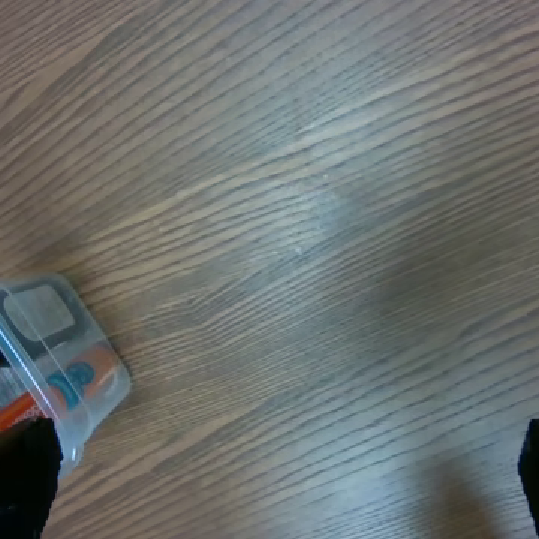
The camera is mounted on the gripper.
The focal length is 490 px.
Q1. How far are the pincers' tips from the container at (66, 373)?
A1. 10.0 inches.

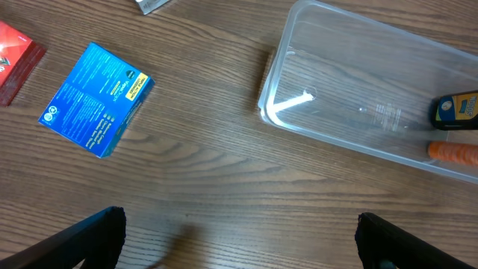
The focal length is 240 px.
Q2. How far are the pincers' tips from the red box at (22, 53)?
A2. 12.8 inches.

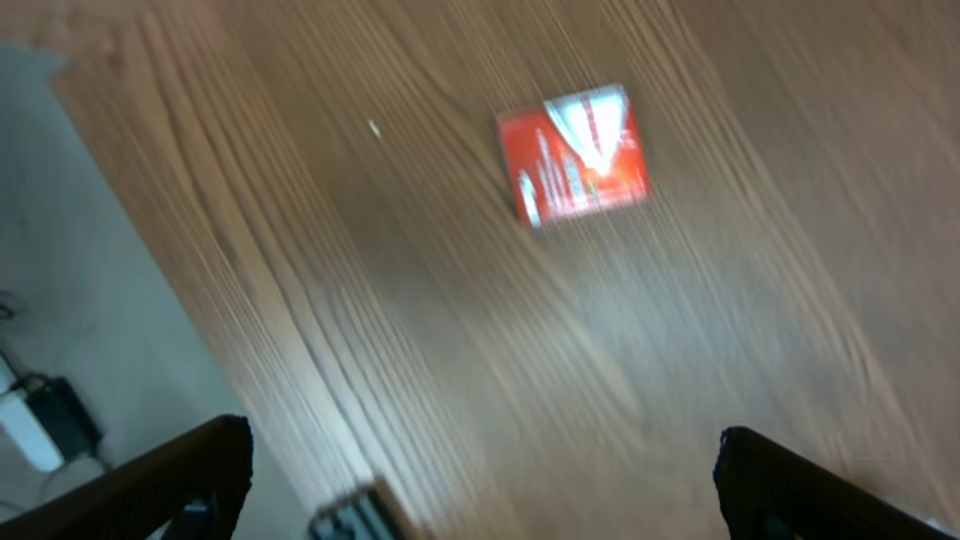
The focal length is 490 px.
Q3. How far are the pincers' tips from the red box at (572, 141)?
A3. 10.3 inches.

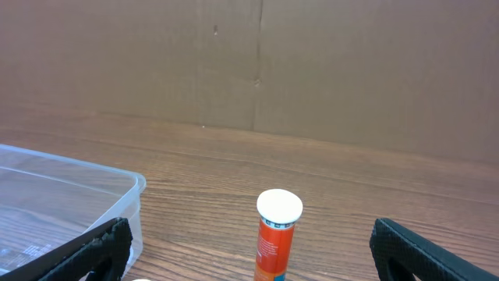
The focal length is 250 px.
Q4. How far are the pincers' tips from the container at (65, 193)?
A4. 12.9 inches.

